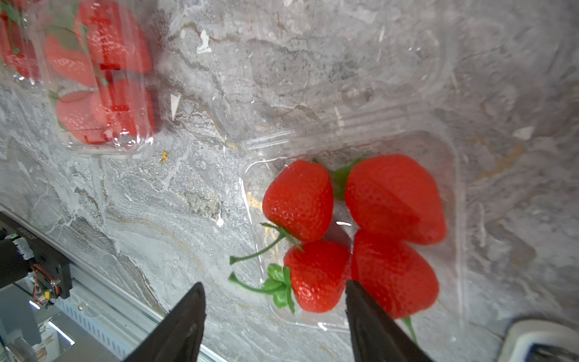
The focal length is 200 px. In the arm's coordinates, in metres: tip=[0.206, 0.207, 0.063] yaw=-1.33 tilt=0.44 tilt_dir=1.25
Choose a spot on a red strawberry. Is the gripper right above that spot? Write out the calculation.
Red strawberry: at (390, 269)
Going straight down, the gripper lands at: (290, 271)
Error right in the picture ~ 0.046 m
Error up in the picture ~ 0.016 m
Picture right, in the arm's axes = (cos(yaw), sin(yaw)) = (cos(-1.33), sin(-1.33)) = (0.238, -0.971)
Picture up, in the arm's axes = (-sin(yaw), cos(yaw)) = (0.971, 0.238)
Move = error right * picture right + error up * picture up = 0.046 * (0.238, -0.971) + 0.016 * (0.971, 0.238) = (0.026, -0.041) m
New position = tip + move = (0.206, 0.207) + (0.026, -0.041) = (0.232, 0.166) m
Length of the move = sqrt(0.026**2 + (-0.041)**2) = 0.049 m
Lined up (within 0.02 m)? 0.049 >= 0.02, so no
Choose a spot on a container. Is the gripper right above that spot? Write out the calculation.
Container: at (89, 38)
Going straight down, the gripper lands at: (290, 271)
Error right in the picture ~ -0.131 m
Error up in the picture ~ 0.120 m
Picture right, in the arm's axes = (cos(yaw), sin(yaw)) = (cos(-1.33), sin(-1.33)) = (0.238, -0.971)
Picture up, in the arm's axes = (-sin(yaw), cos(yaw)) = (0.971, 0.238)
Move = error right * picture right + error up * picture up = -0.131 * (0.238, -0.971) + 0.120 * (0.971, 0.238) = (0.085, 0.156) m
New position = tip + move = (0.206, 0.207) + (0.085, 0.156) = (0.291, 0.363) m
Length of the move = sqrt(0.085**2 + 0.156**2) = 0.178 m
Lined up (within 0.02 m)? 0.178 >= 0.02, so no
